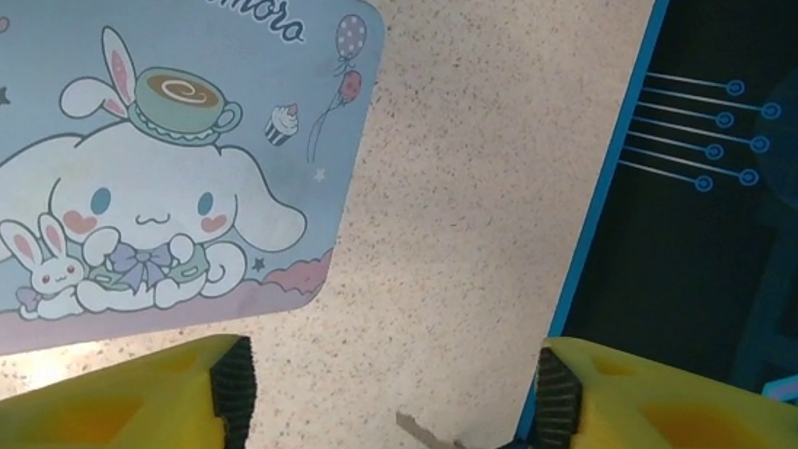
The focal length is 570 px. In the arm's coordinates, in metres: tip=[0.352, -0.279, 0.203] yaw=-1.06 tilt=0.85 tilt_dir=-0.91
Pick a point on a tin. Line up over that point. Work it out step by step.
Tin: at (136, 129)
Where the gripper would land: (104, 181)
Offset right in the picture ~ 0.012 m
Offset up in the picture ~ 0.013 m
Picture right, in the arm's axes = (cos(yaw), sin(yaw)) = (cos(-1.06), sin(-1.06)) = (0.489, -0.872)
Picture up, in the arm's axes = (-sin(yaw), cos(yaw)) = (0.872, 0.489)
Move = offset right * picture right + offset up * picture up = 0.012 * (0.489, -0.872) + 0.013 * (0.872, 0.489) = (0.017, -0.004) m
Target = tip + move = (0.352, -0.279) + (0.017, -0.004) = (0.369, -0.283) m
Distance to move = sqrt(0.017**2 + (-0.004)**2) = 0.017 m
Lined up to begin with (within 0.02 m)? 0.017 < 0.02, so yes
